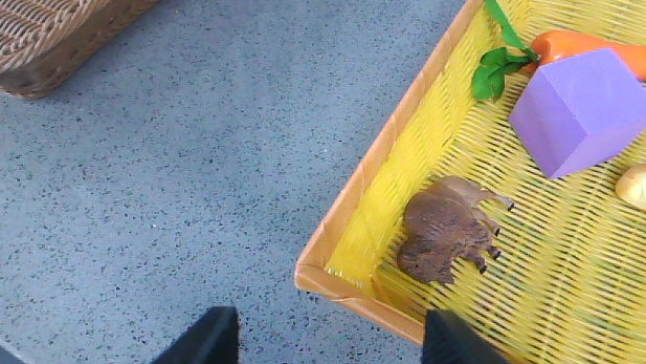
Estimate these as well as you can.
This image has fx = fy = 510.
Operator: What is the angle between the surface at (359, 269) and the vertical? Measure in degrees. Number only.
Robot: 24
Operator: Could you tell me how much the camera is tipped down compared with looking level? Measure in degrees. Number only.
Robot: 57
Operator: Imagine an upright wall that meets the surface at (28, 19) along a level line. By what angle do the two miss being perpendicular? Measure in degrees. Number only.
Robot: 3
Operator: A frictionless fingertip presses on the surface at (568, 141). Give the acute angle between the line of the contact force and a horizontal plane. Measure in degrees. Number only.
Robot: 0
